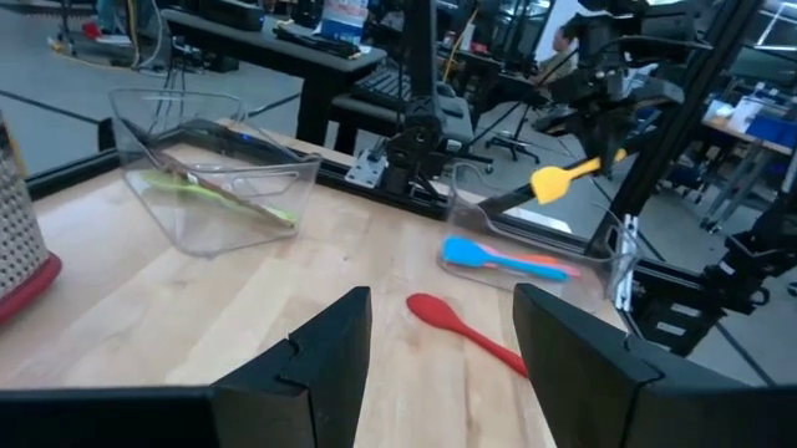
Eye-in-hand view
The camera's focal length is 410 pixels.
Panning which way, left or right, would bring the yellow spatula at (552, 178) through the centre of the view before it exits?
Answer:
Right.
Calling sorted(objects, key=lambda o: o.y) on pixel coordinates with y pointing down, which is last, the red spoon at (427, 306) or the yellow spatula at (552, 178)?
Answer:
The red spoon.
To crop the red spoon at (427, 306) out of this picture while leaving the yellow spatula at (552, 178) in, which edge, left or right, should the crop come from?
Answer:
Left.
